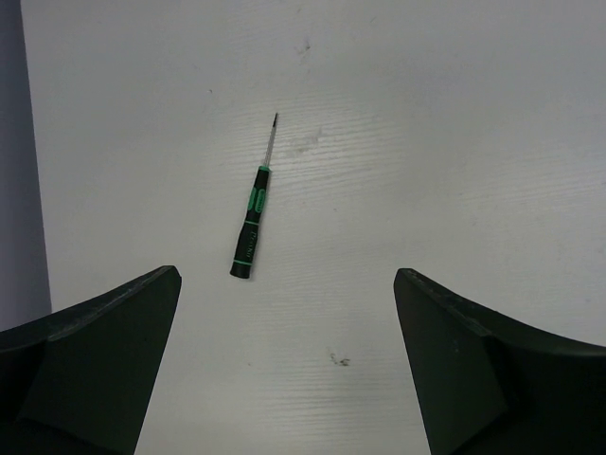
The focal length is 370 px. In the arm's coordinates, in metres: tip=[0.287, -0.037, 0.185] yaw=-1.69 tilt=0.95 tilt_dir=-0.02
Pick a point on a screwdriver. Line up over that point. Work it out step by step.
Screwdriver: pixel (249, 234)
Where the gripper would land: (321, 265)
Gap right in the image: about -0.061 m
Gap up in the image: about 0.026 m
Image right, in the arm's axes = (cos(yaw), sin(yaw)) = (cos(-1.69), sin(-1.69)) = (-0.119, -0.993)
Image up, in the arm's axes = (-sin(yaw), cos(yaw)) = (0.993, -0.119)
Move = gap right * image right + gap up * image up = -0.061 * (-0.119, -0.993) + 0.026 * (0.993, -0.119) = (0.033, 0.057) m
New position = tip + move = (0.287, -0.037) + (0.033, 0.057) = (0.320, 0.020) m
Distance to move = sqrt(0.033^2 + 0.057^2) = 0.066 m
Already lined up (within 0.02 m)? 0.066 >= 0.02, so no
